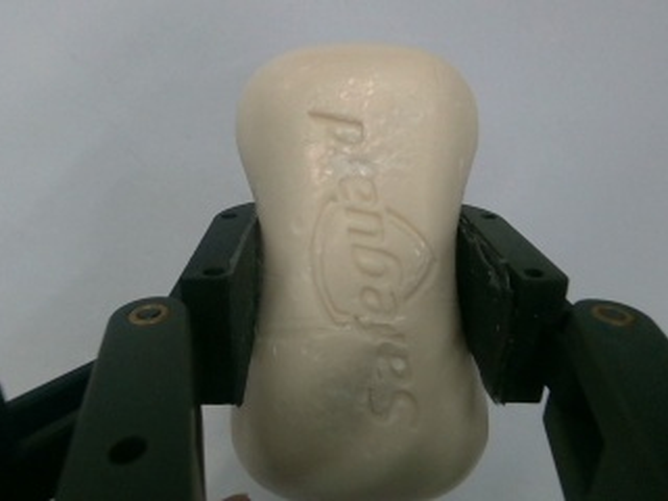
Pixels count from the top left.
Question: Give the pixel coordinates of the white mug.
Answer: can't see any white mug

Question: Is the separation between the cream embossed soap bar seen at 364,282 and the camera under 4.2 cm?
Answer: no

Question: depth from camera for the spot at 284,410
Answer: 8.0 cm

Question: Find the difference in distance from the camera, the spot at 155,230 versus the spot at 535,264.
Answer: 8.3 cm

